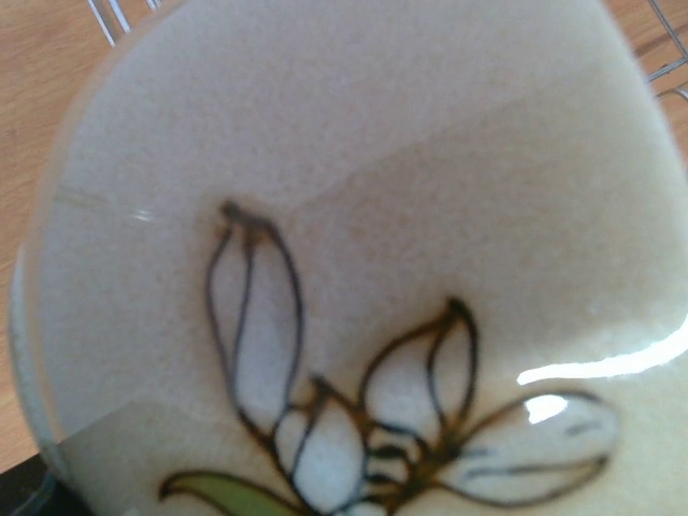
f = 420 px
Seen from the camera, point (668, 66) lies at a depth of 10.0 inches.
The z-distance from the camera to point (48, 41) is 9.9 inches.
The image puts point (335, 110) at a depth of 11.4 inches.
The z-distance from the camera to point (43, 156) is 9.7 inches.
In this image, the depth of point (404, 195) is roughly 11.1 inches.
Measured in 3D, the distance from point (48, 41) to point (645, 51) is 14.3 inches.
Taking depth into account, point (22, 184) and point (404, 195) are 9.2 inches apart.
